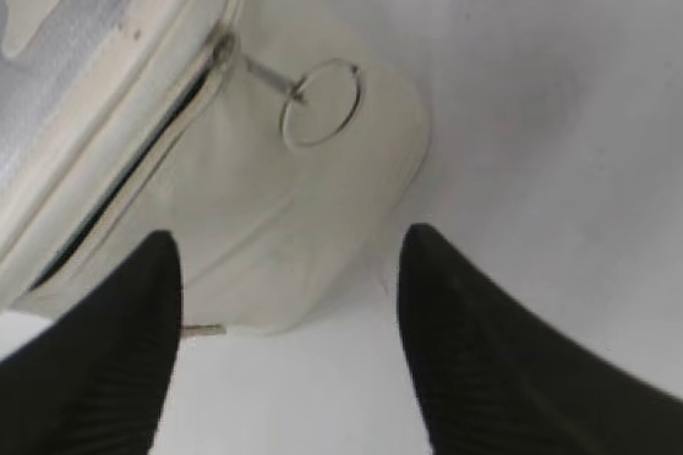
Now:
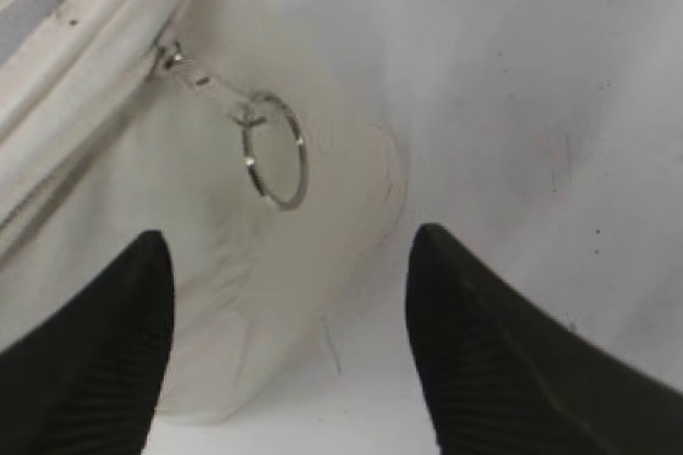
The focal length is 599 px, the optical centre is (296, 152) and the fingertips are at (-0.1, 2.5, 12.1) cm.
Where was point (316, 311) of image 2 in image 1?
[360, 240]
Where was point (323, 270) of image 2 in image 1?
[366, 209]
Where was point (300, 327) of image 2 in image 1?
[348, 256]
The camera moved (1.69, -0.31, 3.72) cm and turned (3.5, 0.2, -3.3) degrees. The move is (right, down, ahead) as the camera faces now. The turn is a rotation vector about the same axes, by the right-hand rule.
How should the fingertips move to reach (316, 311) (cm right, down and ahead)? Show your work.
Same point in image 1: (360, 240)
Lens distortion: small
With the camera's turn undone = (360, 240) rotated by (-3.5, -0.2, 3.3) degrees = (352, 281)
Parallax in x = 352 - 316 = 36 px
Pixels from centre = 352 - 296 = 56 px
Depth = (focal length * move right - pixels from centre * move ahead) / parallax = (599 * 1.69 - 56 * 3.72) / 36 = (1012.31 - 208.32) / 36 = 803.99 / 36 = 22.3 cm
Right of the camera = (x - centre x) * depth / focal length = (316 - 296) * 22.3 / 599 = 0.7 cm
Down from the camera = (y - centre y) * depth / focal length = (311 - 152) * 22.3 / 599 = 5.9 cm
Offset = (right, down, depth) - fingertips = (0.7, 5.9, 22.3) - (-0.1, 2.5, 12.1) = (0.8, 3.4, 10.2) cm
Between the fingers? no
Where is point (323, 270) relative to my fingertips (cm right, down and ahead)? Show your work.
Same point in image 1: (366, 209)
Lens distortion: small
With the camera's turn undone = (366, 209) rotated by (-3.5, -0.2, 3.3) degrees = (360, 250)
Parallax in x = 360 - 323 = 37 px
Pixels from centre = 360 - 296 = 64 px
Depth = (focal length * move right - pixels from centre * move ahead) / parallax = (599 * 1.69 - 64 * 3.72) / 37 = (1012.31 - 238.08) / 37 = 774.23 / 37 = 20.9 cm
Right of the camera = (x - centre x) * depth / focal length = (323 - 296) * 20.9 / 599 = 0.9 cm
Down from the camera = (y - centre y) * depth / focal length = (270 - 152) * 20.9 / 599 = 4.1 cm
Offset = (right, down, depth) - fingertips = (0.9, 4.1, 20.9) - (-0.1, 2.5, 12.1) = (1.0, 1.6, 8.8) cm
Between the fingers? no
